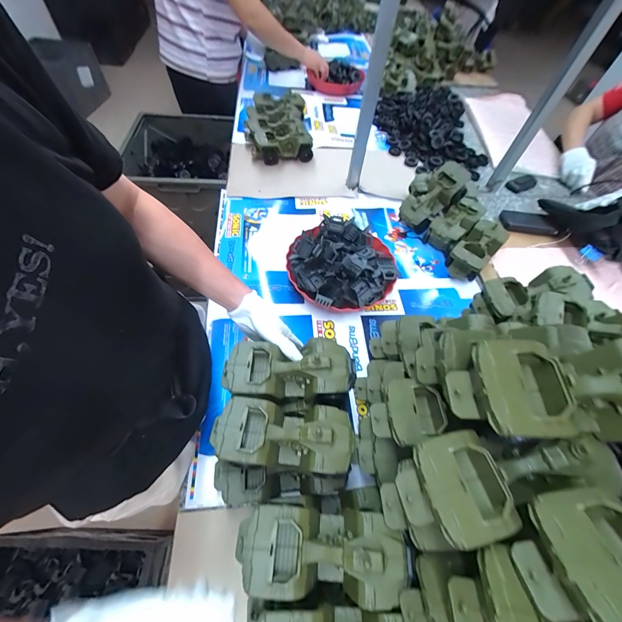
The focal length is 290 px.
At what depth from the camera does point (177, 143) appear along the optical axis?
3.790ft

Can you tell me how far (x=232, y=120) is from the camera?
42.08 inches

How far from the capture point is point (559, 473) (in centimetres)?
24.7

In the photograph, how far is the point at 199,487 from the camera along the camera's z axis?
0.446 m

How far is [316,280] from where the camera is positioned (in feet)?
2.023

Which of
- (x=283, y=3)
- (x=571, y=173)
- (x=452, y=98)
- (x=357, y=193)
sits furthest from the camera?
(x=283, y=3)

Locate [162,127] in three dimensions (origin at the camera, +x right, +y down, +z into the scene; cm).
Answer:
(-57.4, -70.9, 113.7)

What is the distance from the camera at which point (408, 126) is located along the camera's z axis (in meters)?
1.029

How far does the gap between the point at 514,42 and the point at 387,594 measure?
9.018 ft

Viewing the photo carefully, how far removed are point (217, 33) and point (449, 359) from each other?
133.0 cm

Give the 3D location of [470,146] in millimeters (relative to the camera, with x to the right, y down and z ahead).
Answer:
(567, -584, 1044)

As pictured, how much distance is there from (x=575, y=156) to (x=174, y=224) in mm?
1255

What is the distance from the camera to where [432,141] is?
98.8 cm

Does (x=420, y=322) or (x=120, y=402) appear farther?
(x=420, y=322)

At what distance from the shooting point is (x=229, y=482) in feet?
1.316

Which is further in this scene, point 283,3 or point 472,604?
point 283,3

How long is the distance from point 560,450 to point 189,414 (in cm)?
36.7

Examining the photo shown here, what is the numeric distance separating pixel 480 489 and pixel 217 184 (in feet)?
3.148

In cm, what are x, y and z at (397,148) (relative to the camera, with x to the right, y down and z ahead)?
(29.3, -55.1, 99.7)

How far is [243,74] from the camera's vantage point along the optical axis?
120.2cm

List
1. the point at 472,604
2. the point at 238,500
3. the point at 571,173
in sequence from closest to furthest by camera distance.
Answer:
the point at 472,604
the point at 238,500
the point at 571,173

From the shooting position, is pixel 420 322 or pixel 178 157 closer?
pixel 420 322

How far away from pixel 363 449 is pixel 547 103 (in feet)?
3.189
